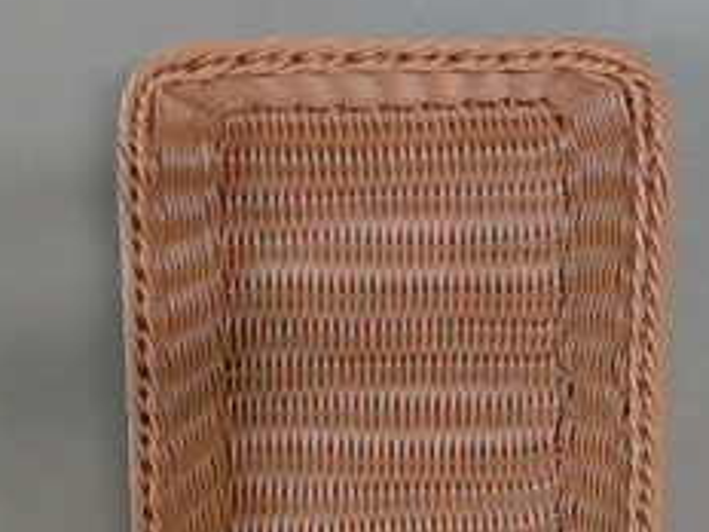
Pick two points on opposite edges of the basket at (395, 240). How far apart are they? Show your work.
Physical size ~ 24.4 cm
Opposite edges: (129, 399), (658, 399)
Size in the image = 658 - 129 = 529 px
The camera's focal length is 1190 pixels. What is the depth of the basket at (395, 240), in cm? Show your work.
Distance from the camera = focal length * physical size / size in the image = 1190 * 24.4 / 529 = 54.9 cm
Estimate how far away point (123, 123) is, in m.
0.530
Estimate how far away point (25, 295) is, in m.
0.596
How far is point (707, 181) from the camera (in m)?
0.588
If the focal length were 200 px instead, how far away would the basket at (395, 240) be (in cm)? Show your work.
Distance from the camera = focal length * physical size / size in the image = 200 * 24.4 / 529 = 9.2 cm
